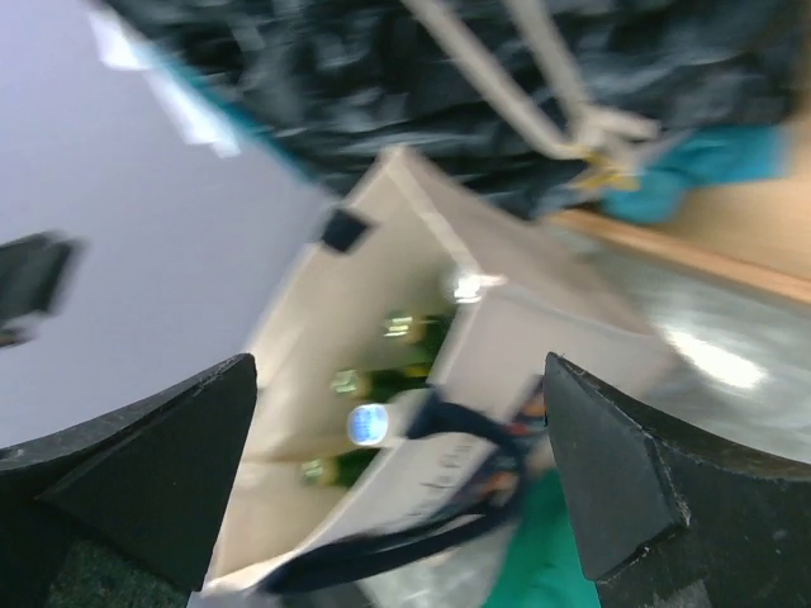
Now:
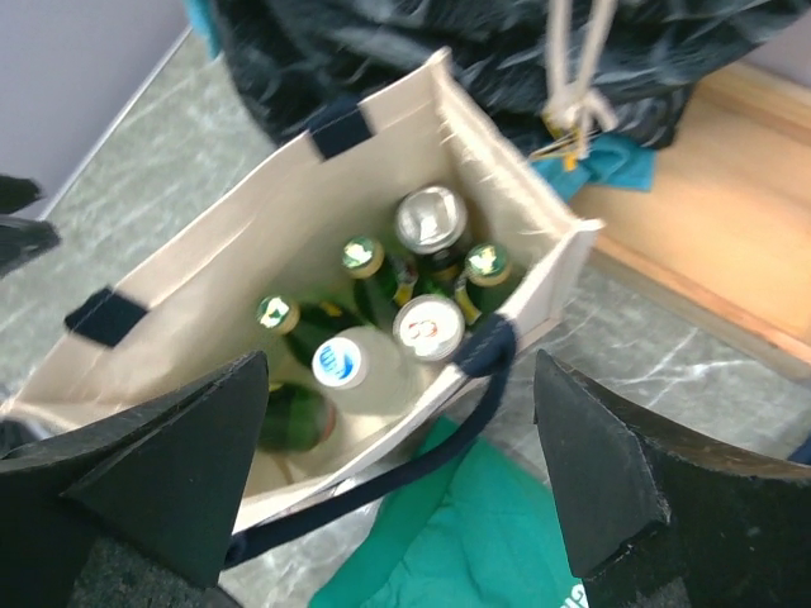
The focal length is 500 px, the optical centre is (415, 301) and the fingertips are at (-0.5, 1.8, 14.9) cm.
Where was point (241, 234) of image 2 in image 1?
[306, 326]
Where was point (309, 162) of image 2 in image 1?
[337, 260]
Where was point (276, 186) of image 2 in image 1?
[319, 285]
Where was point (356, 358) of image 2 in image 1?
[383, 420]
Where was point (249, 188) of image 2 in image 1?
[297, 292]
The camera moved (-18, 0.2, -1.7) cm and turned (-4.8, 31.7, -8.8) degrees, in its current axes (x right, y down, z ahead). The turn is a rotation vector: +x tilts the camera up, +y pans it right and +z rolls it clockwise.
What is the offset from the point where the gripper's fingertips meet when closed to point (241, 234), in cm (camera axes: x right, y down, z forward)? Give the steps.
Match in image 1: (306, 326)
Lens distortion: small
Without the rotation = (306, 326) rotated by (4.8, -31.7, 8.8) degrees = (-67, 234)
Parallax in x = -67 - 241 = -308 px
Pixels from centre = -67 - 415 = -482 px
Depth = (focal length * move right - pixels from centre * move ahead) / parallax = (500 * (-18) - (-482) * (-1.7)) / (-308) = (-9000 - 819.4) / (-308) = -9819.4 / (-308) = 31.9 cm
Right of the camera = (x - centre x) * depth / focal length = (241 - 415) * 31.9 / 500 = -11.1 cm
Down from the camera = (y - centre y) * depth / focal length = (234 - 301) * 31.9 / 500 = -4.3 cm
Offset = (right, down, depth) - fingertips = (-11.1, -4.3, 31.9) - (-0.5, 1.8, 14.9) = (-10.6, -6.1, 17.0) cm
Is that point where the fingertips would close? no
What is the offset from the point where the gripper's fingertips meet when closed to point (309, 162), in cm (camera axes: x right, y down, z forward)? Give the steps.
Match in image 1: (337, 260)
Lens distortion: small
Without the rotation = (337, 260) rotated by (4.8, -31.7, 8.8) degrees = (-1, 156)
Parallax in x = -1 - 309 = -310 px
Pixels from centre = -1 - 415 = -416 px
Depth = (focal length * move right - pixels from centre * move ahead) / parallax = (500 * (-18) - (-416) * (-1.7)) / (-310) = (-9000 - 707.2) / (-310) = -9707.2 / (-310) = 31.3 cm
Right of the camera = (x - centre x) * depth / focal length = (309 - 415) * 31.3 / 500 = -6.6 cm
Down from the camera = (y - centre y) * depth / focal length = (162 - 301) * 31.3 / 500 = -8.7 cm
Offset = (right, down, depth) - fingertips = (-6.6, -8.7, 31.3) - (-0.5, 1.8, 14.9) = (-6.1, -10.5, 16.4) cm
Is that point where the fingertips would close? no
